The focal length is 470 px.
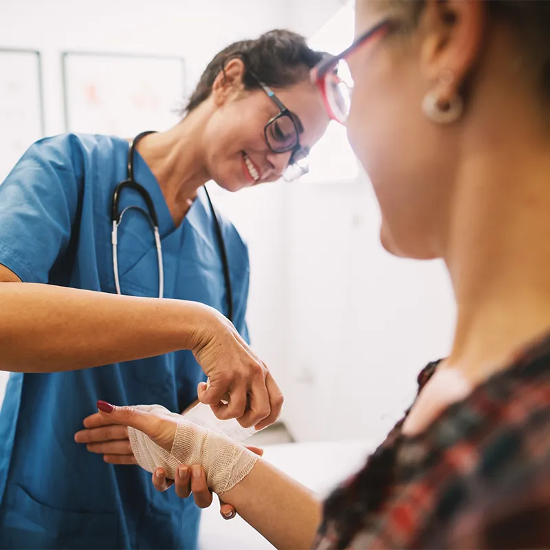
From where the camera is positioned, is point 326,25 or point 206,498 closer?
point 206,498

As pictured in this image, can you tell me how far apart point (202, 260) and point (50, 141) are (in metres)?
0.38

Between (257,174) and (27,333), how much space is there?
64 cm

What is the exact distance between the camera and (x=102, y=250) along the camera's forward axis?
36.2 inches

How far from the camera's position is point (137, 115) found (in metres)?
2.51

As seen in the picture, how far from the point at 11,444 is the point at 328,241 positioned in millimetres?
1590

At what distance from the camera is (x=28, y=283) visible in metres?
0.63

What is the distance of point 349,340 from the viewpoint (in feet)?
6.56

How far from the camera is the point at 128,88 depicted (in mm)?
2477

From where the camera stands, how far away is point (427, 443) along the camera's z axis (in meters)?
0.30

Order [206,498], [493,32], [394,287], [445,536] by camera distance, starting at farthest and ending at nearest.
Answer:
1. [394,287]
2. [206,498]
3. [493,32]
4. [445,536]

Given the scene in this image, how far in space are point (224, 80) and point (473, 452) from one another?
37.8 inches

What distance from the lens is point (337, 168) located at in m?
2.13

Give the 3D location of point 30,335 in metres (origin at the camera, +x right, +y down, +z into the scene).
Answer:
(-0.31, 0.08, 0.60)

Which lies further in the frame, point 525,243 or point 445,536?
point 525,243

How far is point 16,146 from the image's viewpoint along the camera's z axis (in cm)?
238

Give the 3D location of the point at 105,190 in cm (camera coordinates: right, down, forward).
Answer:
(-34, -17, 94)

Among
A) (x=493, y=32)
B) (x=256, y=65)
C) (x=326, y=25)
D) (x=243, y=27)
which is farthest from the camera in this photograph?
(x=243, y=27)

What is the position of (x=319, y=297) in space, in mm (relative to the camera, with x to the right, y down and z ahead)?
(221, 111, 2348)

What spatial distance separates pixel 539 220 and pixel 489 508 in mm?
196

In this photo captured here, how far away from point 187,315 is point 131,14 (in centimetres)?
234

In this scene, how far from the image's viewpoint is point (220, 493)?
815 mm

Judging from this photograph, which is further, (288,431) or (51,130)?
(288,431)
